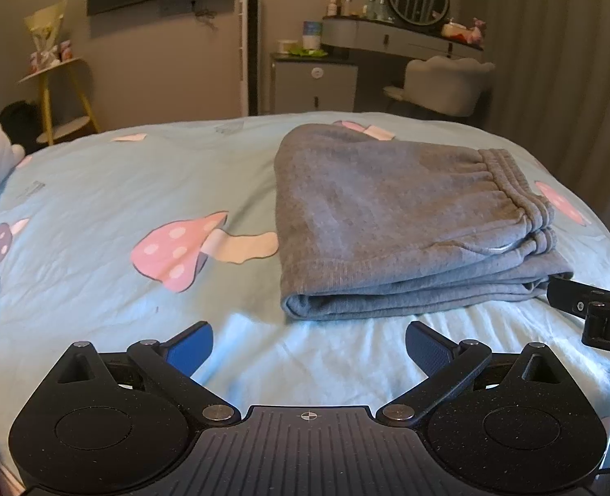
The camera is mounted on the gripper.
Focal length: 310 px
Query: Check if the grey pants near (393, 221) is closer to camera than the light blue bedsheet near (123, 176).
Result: Yes.
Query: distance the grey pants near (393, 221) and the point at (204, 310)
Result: Approximately 182 mm.
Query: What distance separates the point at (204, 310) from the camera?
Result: Approximately 231 mm.
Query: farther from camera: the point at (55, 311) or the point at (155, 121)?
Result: The point at (155, 121).
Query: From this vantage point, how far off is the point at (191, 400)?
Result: Approximately 66 mm.
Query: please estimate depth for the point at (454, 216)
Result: Approximately 277 mm.
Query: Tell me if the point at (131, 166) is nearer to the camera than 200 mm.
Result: No.
